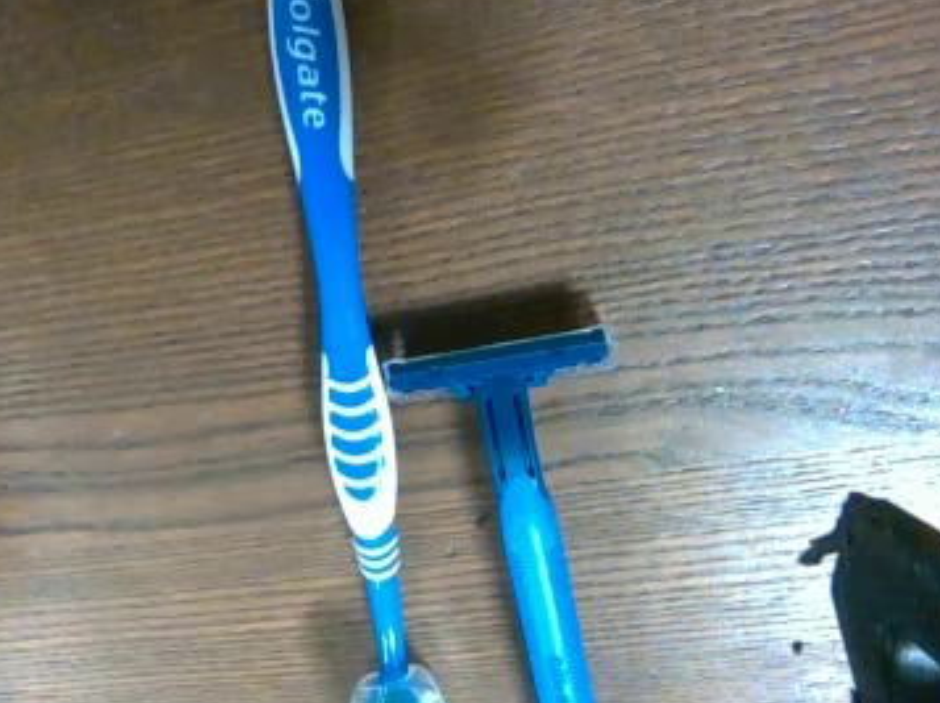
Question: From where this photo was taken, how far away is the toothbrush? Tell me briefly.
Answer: Approximately 14.5cm.

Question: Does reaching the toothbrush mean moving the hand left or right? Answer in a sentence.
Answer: The answer is left.

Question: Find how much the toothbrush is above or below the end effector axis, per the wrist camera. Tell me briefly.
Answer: Just 4.5cm up.

